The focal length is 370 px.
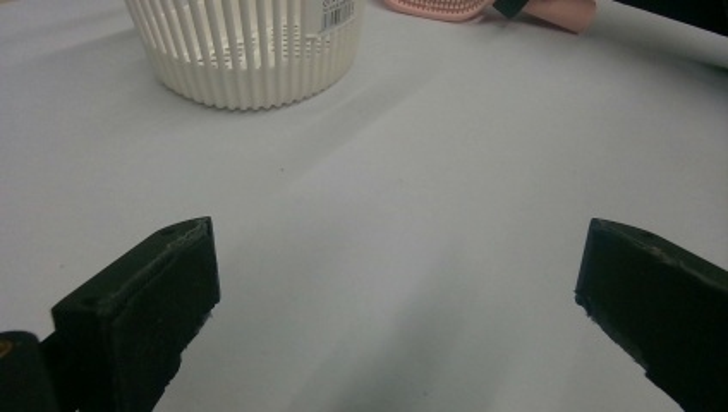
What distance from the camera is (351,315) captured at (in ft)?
0.53

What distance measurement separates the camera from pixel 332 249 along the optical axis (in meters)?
0.18

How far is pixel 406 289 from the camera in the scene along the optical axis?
172mm

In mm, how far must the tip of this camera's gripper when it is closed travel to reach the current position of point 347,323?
64

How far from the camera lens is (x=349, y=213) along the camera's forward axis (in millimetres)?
197

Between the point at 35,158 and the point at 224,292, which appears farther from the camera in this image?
the point at 35,158

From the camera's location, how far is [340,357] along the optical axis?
14.9 cm

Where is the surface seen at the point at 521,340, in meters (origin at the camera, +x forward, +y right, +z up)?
(0.163, 0.069, -0.059)

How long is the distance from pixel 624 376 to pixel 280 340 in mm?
147

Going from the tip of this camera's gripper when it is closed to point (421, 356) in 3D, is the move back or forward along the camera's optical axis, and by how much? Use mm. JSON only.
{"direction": "forward", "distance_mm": 40}

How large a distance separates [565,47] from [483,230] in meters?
0.27

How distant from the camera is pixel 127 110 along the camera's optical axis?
225 millimetres

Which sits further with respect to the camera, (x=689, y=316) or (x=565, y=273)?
(x=565, y=273)

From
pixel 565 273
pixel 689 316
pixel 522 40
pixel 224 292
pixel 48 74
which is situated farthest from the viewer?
pixel 522 40

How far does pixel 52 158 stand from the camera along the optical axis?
19.5 centimetres

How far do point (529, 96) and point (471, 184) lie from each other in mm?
124

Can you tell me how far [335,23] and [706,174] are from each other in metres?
0.27

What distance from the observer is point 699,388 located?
0.213ft

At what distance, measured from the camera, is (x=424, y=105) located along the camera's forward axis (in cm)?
26.9

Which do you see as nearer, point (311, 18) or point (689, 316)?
point (689, 316)

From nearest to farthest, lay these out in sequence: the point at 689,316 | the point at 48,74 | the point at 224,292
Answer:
the point at 689,316
the point at 224,292
the point at 48,74

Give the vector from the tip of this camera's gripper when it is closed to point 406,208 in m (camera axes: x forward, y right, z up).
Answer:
(0.090, 0.013, 0.006)

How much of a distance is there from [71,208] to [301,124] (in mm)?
129

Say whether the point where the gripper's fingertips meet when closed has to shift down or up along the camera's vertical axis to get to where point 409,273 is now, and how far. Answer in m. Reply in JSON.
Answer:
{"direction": "down", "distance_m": 0.025}

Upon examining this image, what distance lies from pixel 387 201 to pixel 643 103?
0.26m

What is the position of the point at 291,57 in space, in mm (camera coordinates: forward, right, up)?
(214, -42, 86)

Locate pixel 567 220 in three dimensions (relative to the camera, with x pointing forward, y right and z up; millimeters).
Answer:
(213, 117, -8)
